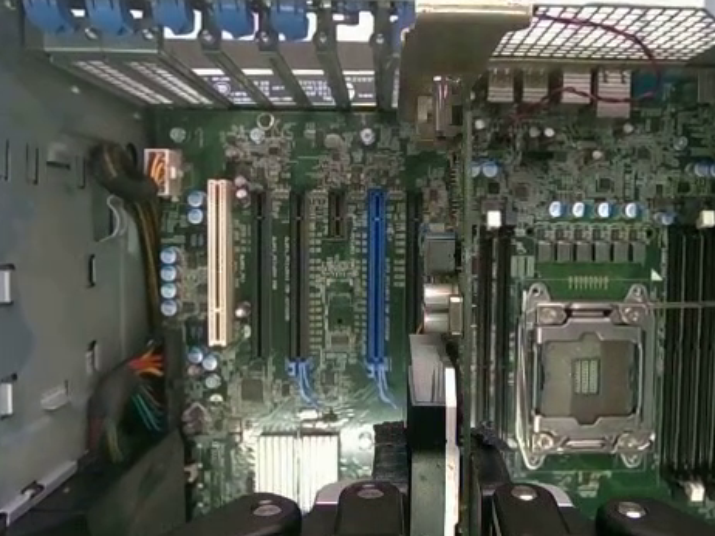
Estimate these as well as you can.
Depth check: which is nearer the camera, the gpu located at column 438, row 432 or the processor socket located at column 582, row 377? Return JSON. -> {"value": "gpu"}
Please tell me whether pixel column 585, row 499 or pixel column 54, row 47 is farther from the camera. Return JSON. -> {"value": "pixel column 585, row 499"}
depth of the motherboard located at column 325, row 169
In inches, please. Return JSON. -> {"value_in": 12.9}
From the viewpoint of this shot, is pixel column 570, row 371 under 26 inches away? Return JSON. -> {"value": true}
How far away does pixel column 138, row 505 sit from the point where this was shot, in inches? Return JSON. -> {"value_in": 10.5}
